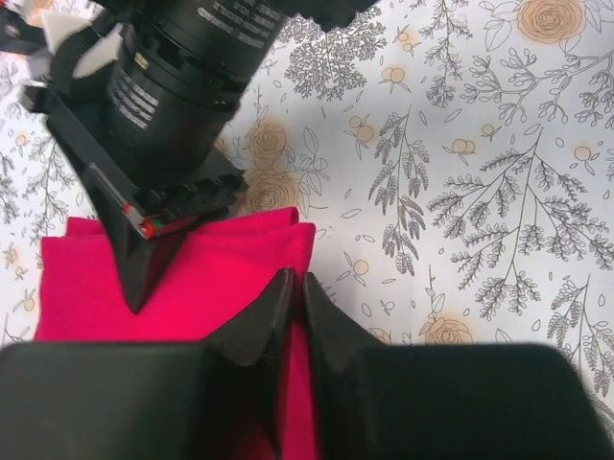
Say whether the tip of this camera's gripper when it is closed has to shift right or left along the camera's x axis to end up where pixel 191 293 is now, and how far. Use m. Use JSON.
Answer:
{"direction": "left", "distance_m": 0.057}

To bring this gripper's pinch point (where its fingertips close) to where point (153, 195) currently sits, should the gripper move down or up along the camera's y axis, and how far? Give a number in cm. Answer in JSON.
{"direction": "up", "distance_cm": 3.5}

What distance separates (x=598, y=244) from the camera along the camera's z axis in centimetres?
21.0

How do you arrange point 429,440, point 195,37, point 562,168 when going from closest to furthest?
point 429,440 → point 195,37 → point 562,168

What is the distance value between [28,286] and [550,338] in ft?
1.12

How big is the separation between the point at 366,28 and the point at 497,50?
89 mm

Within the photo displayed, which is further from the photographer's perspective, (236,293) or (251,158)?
(251,158)

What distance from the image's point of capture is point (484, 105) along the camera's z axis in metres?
0.24

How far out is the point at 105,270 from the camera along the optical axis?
0.23 metres

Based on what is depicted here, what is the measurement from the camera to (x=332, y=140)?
253 millimetres

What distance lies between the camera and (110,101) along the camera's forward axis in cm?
17.2

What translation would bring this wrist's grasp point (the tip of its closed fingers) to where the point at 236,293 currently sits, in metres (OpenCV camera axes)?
(-0.031, 0.013, 0.042)

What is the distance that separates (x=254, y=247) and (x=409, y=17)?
205 mm

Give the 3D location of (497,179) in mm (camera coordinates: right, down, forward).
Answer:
(121, -33, 227)

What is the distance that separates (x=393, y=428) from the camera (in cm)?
3.1

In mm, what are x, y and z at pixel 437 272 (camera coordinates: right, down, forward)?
(82, 23, 222)

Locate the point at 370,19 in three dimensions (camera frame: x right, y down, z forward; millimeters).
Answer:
(51, -154, 269)

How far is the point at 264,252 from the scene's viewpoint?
0.579 feet

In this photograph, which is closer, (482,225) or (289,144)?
(482,225)

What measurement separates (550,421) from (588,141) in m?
0.26

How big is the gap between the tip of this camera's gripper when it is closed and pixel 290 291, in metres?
0.03

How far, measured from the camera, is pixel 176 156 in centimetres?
18.2

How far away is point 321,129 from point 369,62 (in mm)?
59

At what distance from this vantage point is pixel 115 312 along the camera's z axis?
22.2 cm

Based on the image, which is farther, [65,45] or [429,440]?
[65,45]

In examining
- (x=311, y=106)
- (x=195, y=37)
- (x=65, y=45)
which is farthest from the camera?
(x=311, y=106)

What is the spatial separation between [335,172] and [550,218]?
13.0 cm
